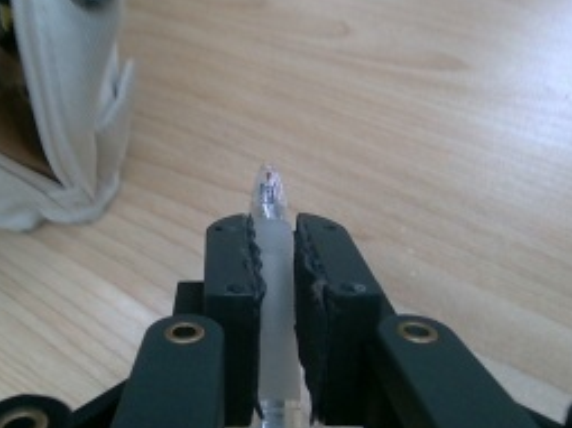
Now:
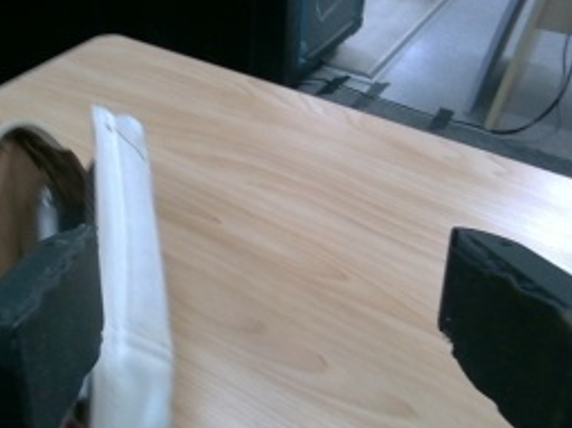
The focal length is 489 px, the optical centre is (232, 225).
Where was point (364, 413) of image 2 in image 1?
[403, 70]
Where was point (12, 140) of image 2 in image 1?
out of view
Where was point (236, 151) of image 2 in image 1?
out of view
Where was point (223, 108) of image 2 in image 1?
out of view
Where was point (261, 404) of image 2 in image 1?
[269, 71]
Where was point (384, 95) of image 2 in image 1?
out of view
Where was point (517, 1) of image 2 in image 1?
out of view
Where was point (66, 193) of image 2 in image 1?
out of view
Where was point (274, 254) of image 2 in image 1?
out of view
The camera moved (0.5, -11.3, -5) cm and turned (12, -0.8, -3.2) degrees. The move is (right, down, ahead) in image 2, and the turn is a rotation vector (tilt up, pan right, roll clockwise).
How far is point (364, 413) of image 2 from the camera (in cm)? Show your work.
Same point in image 1: (403, 70)
Lens distortion: small
Without the rotation = (403, 70) rotated by (-12, 0.8, 3.2) degrees = (409, 186)
Shift in y = 186 - 413 = -227 px
Pixels from centre = 186 - 225 = -39 px
Depth = (focal length · move down - pixels from centre · move ahead) / shift = (489 · (-11.3) - (-39) · (-5)) / (-227) = (-5525.7 - 195) / (-227) = -5720.7 / (-227) = 25.2 cm
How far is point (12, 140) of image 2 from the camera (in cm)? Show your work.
Same point in image 1: out of view, so can't triangulate
Depth ≈ 26.0 cm
